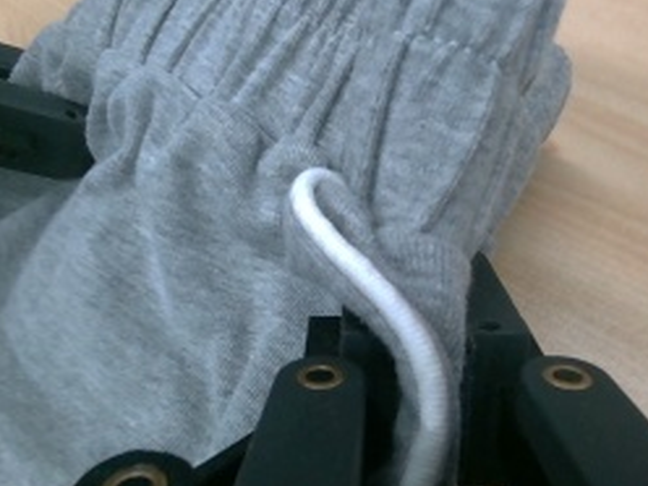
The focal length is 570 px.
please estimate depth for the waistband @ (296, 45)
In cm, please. 12.0 centimetres.
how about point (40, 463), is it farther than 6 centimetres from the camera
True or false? True.
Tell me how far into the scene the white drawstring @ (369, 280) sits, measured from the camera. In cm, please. 8.6 centimetres.
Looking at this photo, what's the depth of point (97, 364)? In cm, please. 13.5 centimetres.
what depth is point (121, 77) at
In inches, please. 5.3 inches.
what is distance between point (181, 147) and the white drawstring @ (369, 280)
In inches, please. 2.4 inches.
